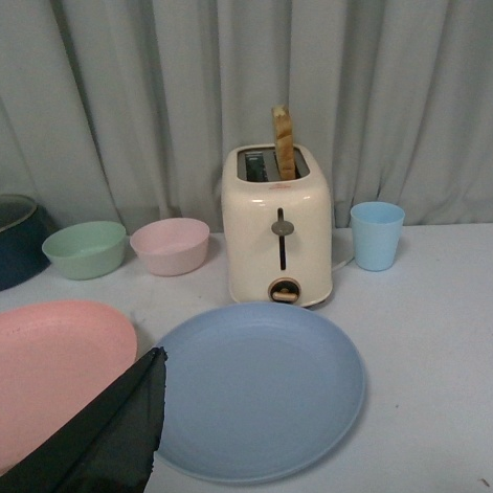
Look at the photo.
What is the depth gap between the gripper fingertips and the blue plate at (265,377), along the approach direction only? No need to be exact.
It's 10 inches.
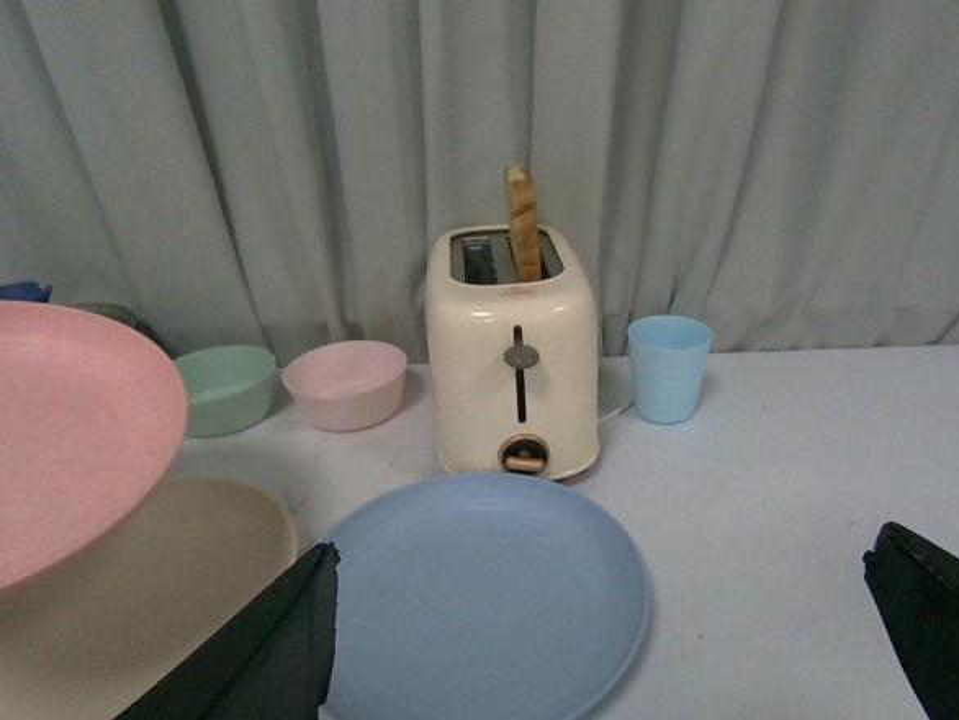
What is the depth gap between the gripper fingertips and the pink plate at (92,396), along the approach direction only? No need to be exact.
It's 10 inches.
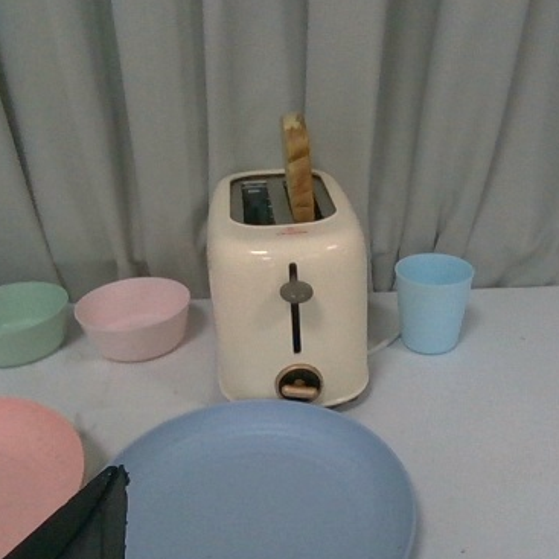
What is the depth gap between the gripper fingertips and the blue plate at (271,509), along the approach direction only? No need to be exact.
It's 10 inches.
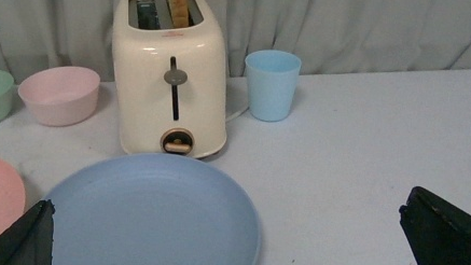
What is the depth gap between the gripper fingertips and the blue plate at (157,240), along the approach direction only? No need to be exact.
It's 9 inches.
